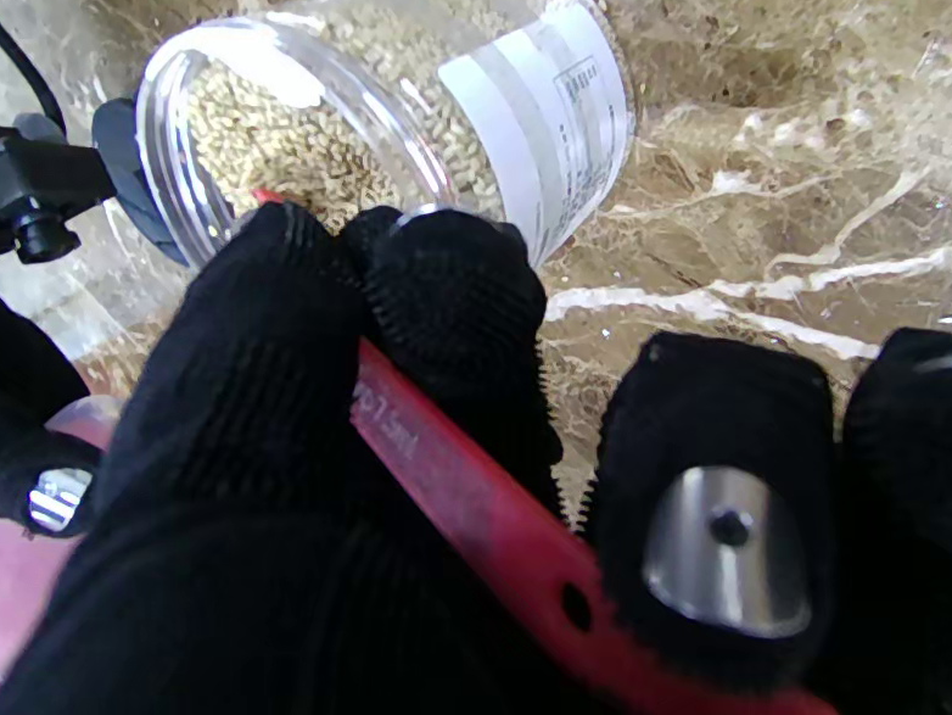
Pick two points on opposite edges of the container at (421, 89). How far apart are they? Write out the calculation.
True span ≈ 11.4 cm
Edge pixels: (157, 199), (627, 73)
Span in pixels = sqrt((627 - 157)^2 + (199 - 73)^2) = 487 px
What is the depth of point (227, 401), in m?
0.07
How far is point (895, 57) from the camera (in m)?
0.14
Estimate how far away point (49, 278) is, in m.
0.49
